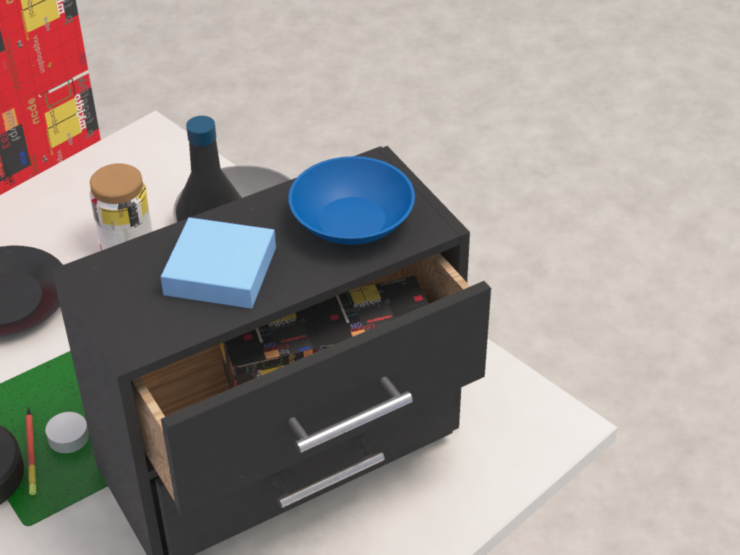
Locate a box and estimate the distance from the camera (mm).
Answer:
(219, 262), 1279 mm

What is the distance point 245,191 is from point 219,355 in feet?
1.470

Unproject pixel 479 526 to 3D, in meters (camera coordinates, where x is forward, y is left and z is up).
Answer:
(1.452, -0.114, -0.258)

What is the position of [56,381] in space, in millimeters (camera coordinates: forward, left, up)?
(1600, 358, -119)

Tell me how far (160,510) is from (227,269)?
0.879 ft

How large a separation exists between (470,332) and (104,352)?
0.346 m

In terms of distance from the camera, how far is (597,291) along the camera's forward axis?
9.382 feet

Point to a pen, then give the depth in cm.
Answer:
(30,453), 151.4 cm

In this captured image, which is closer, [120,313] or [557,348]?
[120,313]

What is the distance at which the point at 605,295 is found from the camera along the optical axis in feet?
9.351

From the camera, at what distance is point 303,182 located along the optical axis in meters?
1.357

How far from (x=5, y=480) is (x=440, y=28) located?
2324 millimetres

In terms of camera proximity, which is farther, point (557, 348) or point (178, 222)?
point (557, 348)

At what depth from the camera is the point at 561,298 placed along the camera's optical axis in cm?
284.5

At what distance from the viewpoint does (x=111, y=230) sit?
5.555 feet

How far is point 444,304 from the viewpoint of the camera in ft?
4.237

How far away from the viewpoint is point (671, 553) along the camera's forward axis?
239.7 cm

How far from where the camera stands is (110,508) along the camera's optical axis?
4.831ft

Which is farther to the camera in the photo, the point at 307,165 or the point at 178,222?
the point at 307,165
